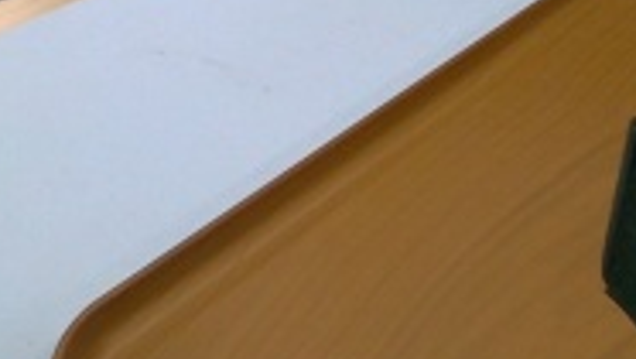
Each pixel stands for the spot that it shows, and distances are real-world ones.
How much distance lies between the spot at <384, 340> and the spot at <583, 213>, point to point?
88mm
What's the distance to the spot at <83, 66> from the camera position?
363mm
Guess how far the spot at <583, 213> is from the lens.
266mm
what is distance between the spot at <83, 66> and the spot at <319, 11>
133mm
